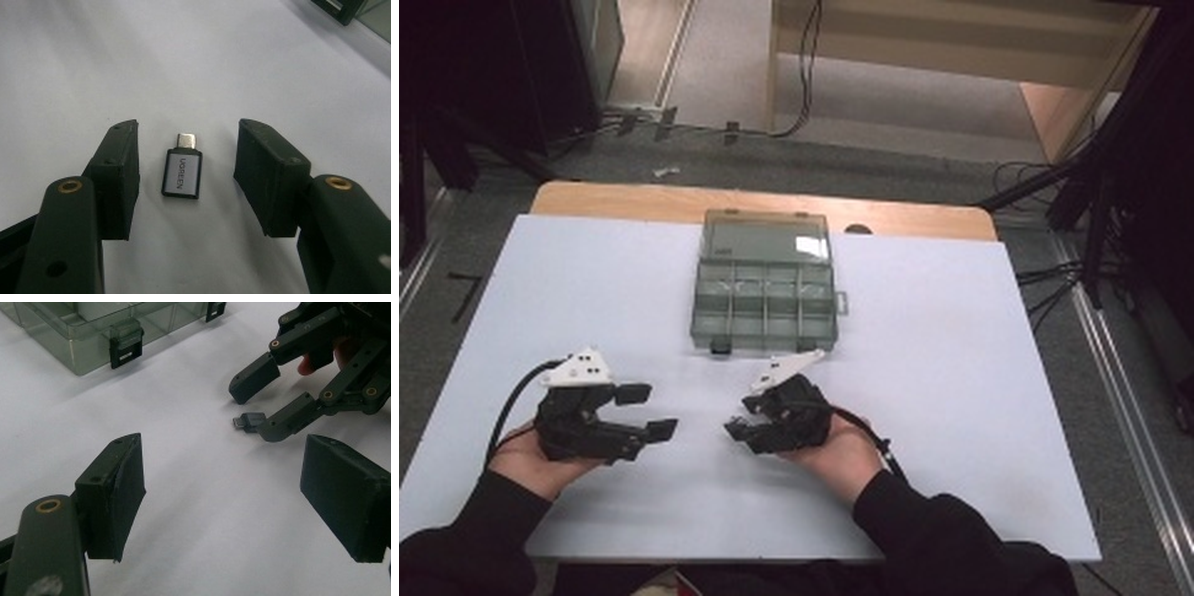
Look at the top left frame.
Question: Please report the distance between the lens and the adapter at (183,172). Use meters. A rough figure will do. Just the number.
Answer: 0.10

